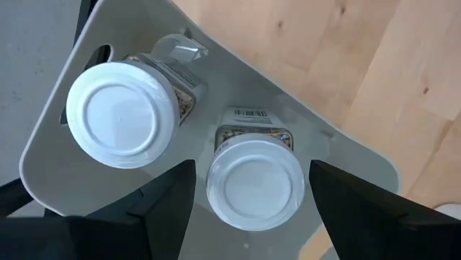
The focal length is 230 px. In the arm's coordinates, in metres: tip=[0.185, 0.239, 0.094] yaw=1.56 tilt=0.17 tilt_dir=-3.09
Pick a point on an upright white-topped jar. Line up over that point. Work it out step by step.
Upright white-topped jar: at (255, 180)
Going straight down, the gripper lands at: (253, 173)
Gap right in the image ≈ -0.001 m
Gap up in the image ≈ 0.002 m
Image right, in the arm's axes = (cos(yaw), sin(yaw)) = (cos(1.56), sin(1.56)) = (0.011, 1.000)
Image up, in the arm's axes = (-sin(yaw), cos(yaw)) = (-1.000, 0.011)
Move = gap right × image right + gap up × image up = -0.001 × (0.011, 1.000) + 0.002 × (-1.000, 0.011) = (-0.002, -0.001) m
Target = tip + move = (0.185, 0.239) + (-0.002, -0.001) = (0.183, 0.238) m
Distance to move = √((-0.002)² + (-0.001)²) = 0.002 m
Lined up to begin with (within 0.02 m)? 0.002 < 0.02, so yes
